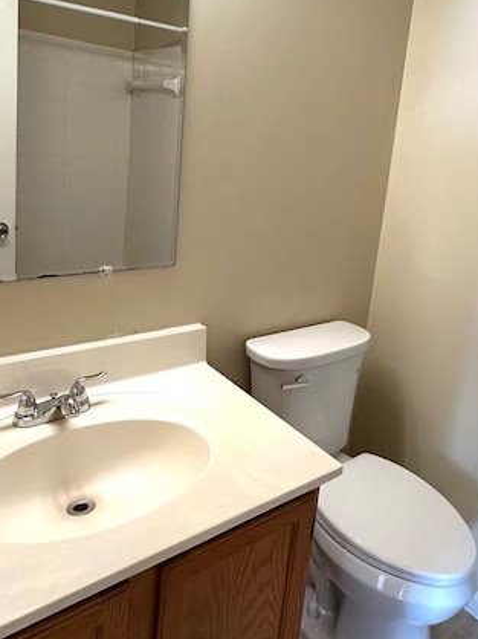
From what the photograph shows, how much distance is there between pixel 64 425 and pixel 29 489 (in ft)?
0.40

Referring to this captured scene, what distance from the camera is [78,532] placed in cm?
110

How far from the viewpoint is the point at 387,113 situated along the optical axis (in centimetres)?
158

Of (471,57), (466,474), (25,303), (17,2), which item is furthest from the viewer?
(466,474)

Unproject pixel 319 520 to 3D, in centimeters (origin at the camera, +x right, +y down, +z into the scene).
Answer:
(22, 50, 144)

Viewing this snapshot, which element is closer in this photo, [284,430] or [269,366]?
[284,430]

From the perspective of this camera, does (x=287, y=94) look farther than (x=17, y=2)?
Yes

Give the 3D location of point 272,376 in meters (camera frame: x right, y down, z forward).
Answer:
(0.10, 0.14, 1.49)

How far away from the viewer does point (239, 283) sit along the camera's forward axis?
1462mm

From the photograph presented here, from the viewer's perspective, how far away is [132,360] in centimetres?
132

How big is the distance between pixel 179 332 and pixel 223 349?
18 cm

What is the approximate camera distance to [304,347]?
4.95ft

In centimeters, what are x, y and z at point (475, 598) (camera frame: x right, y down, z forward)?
(77, 87, 177)

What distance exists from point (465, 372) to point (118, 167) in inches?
45.9

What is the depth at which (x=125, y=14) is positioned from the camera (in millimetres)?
1071

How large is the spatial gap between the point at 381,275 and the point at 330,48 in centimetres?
77

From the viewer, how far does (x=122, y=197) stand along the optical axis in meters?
1.22

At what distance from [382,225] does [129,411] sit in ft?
3.38

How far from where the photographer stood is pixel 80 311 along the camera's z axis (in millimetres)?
1239

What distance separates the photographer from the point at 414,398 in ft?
5.86

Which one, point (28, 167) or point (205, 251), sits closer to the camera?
point (28, 167)

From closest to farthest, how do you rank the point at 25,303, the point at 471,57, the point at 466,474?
the point at 25,303
the point at 471,57
the point at 466,474

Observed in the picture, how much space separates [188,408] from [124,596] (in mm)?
414
